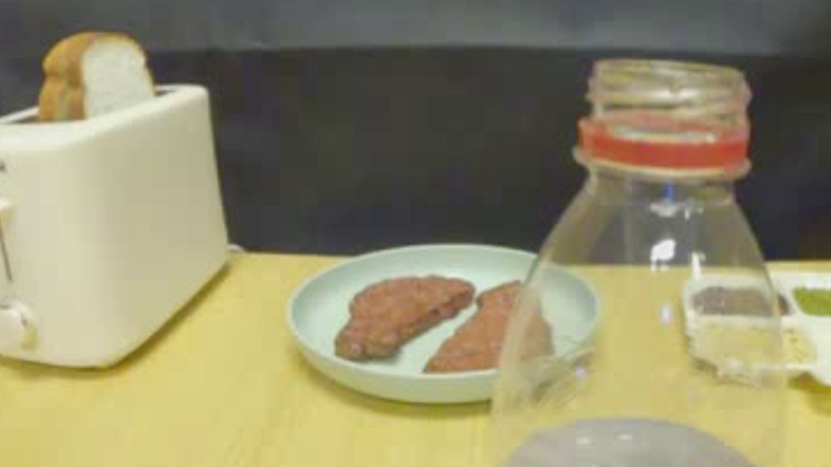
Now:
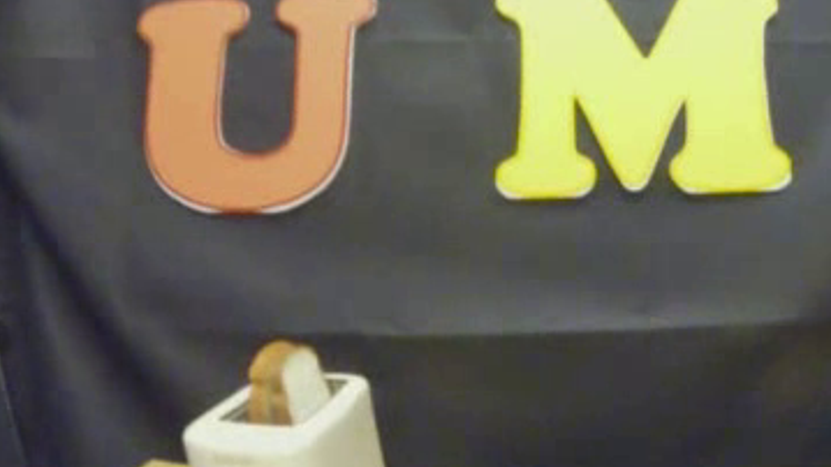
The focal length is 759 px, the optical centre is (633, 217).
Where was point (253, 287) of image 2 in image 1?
[106, 3]
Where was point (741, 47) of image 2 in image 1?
out of view
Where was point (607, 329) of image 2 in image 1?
[527, 53]
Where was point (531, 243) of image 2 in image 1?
out of view
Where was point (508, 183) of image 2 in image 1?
out of view
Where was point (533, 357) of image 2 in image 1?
[430, 86]
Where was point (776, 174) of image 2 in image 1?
out of view
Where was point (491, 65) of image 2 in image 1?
out of view
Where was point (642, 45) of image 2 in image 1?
out of view
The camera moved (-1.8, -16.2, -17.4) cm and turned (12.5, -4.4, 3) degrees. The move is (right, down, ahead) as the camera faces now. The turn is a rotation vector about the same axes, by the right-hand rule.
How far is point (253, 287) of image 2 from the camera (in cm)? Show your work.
In image 1: (106, 3)
Lens distortion: too large to triangulate
Estimated depth ≈ 80.1 cm
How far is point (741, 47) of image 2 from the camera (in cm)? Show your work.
In image 1: out of view, so can't triangulate
Estimated depth ≈ 91.3 cm
